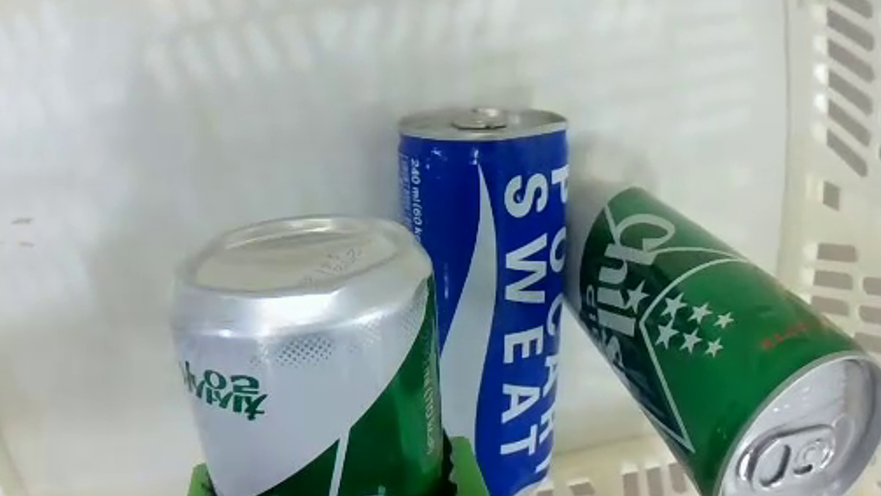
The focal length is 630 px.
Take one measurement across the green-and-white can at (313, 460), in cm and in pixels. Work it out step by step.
Real size ≈ 4.7 cm
Opposite edges: (210, 468), (442, 452)
Size in pixels = √((442 − 210)² + (468 − 452)²) = 233 px
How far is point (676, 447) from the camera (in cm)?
13.6
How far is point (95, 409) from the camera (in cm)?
25.3
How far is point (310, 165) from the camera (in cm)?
21.5
